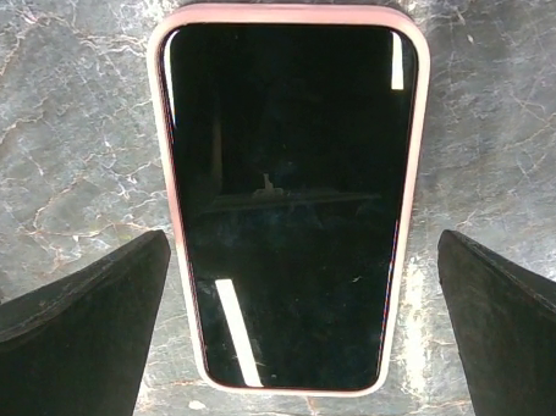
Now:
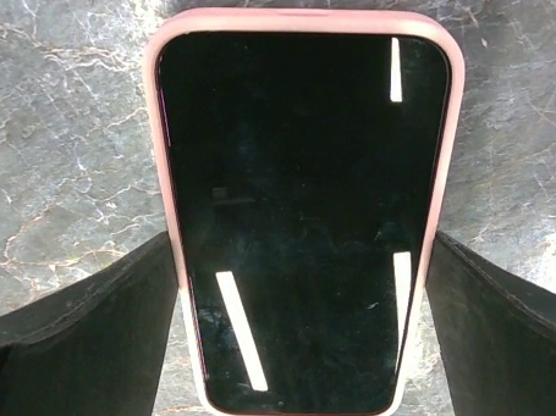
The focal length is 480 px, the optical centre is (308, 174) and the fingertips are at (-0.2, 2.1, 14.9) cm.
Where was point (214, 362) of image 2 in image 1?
[212, 334]
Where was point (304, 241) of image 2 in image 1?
[292, 216]
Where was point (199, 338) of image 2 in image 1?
[198, 310]
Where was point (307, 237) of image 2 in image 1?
[294, 212]
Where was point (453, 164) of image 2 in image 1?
[443, 150]
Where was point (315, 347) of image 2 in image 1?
[304, 320]
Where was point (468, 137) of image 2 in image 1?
[457, 125]
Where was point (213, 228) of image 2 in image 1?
[209, 205]
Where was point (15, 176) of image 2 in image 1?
[48, 150]
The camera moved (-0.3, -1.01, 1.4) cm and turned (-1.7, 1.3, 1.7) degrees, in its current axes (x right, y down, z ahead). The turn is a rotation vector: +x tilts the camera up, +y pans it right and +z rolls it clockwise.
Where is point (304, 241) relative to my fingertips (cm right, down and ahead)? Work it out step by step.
Same point in image 1: (292, 216)
Lens distortion: small
Corrected for the turn = (292, 216) rotated by (1.7, -1.3, -1.7) degrees = (282, 202)
Parallax in y = 202 - 241 = -39 px
Pixels from centre = 202 - 174 = 28 px
Depth = (focal length * move down - pixels from centre * move ahead) / parallax = (480 * (-1.01) - 28 * 1.4) / (-39) = (-484.8 - 39.2) / (-39) = -524 / (-39) = 13.4 cm
Right of the camera = (x - centre x) * depth / focal length = (304 - 308) * 13.4 / 480 = -0.1 cm
Down from the camera = (y - centre y) * depth / focal length = (241 - 174) * 13.4 / 480 = 1.9 cm
Offset = (right, down, depth) - fingertips = (-0.1, 1.9, 13.4) - (-0.2, 2.1, 14.9) = (0.1, -0.2, -1.5) cm
Is that point where the fingertips would close? maybe
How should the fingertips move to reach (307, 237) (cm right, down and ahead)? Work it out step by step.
Same point in image 1: (294, 212)
Lens distortion: small
Corrected for the turn = (294, 212) rotated by (1.7, -1.3, -1.7) degrees = (284, 198)
Parallax in y = 198 - 237 = -39 px
Pixels from centre = 198 - 174 = 24 px
Depth = (focal length * move down - pixels from centre * move ahead) / parallax = (480 * (-1.01) - 24 * 1.4) / (-39) = (-484.8 - 33.6) / (-39) = -518.4 / (-39) = 13.3 cm
Right of the camera = (x - centre x) * depth / focal length = (307 - 308) * 13.3 / 480 = 0.0 cm
Down from the camera = (y - centre y) * depth / focal length = (237 - 174) * 13.3 / 480 = 1.7 cm
Offset = (right, down, depth) - fingertips = (0.0, 1.7, 13.3) - (-0.2, 2.1, 14.9) = (0.2, -0.4, -1.6) cm
Is that point where the fingertips would close? maybe
